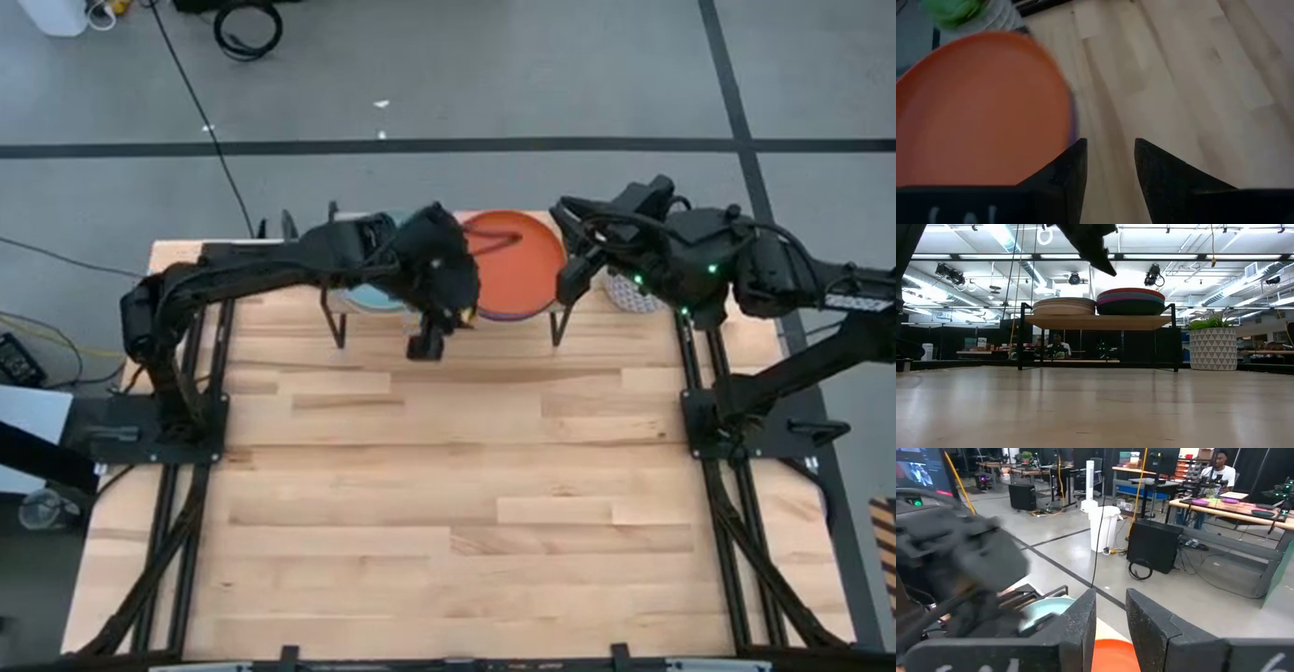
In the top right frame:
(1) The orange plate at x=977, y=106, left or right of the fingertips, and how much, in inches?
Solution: 5.5 inches to the left
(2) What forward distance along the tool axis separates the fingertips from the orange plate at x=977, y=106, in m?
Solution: 0.111 metres
